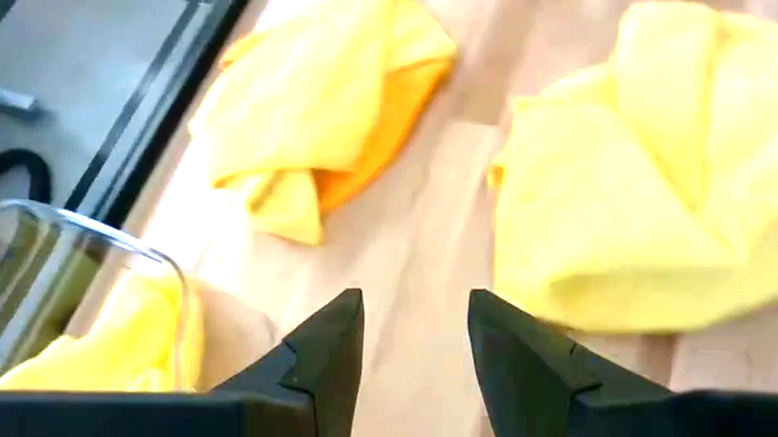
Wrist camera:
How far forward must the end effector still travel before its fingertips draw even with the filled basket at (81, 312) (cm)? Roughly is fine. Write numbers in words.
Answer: twenty centimetres
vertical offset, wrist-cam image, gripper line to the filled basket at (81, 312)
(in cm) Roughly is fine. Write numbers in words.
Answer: down: twelve centimetres
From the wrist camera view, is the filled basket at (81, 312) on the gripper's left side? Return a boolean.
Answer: true
